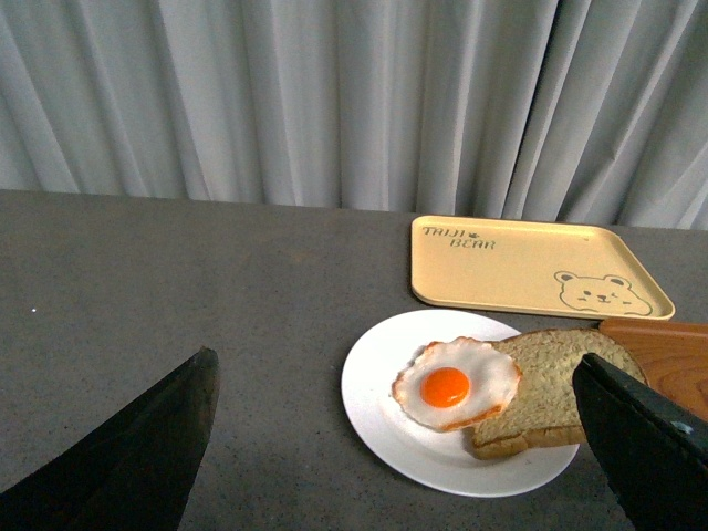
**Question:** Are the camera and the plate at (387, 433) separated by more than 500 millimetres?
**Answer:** No.

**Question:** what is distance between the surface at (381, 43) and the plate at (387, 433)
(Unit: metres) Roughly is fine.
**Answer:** 0.50 metres.

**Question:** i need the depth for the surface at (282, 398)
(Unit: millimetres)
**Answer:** 400 millimetres.

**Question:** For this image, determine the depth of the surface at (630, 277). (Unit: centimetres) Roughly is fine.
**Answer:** 58 centimetres.

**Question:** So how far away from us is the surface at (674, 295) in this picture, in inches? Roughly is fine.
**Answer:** 22 inches.

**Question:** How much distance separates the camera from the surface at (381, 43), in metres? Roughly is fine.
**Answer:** 0.60 metres.

